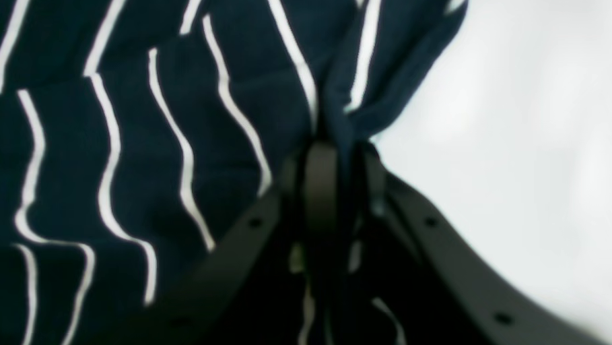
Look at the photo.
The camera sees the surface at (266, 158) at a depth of 12cm.
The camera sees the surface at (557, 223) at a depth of 9cm.
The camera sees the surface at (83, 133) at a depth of 14cm.
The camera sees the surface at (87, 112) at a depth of 14cm.
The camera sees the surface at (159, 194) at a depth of 13cm.
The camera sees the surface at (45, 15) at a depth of 15cm.
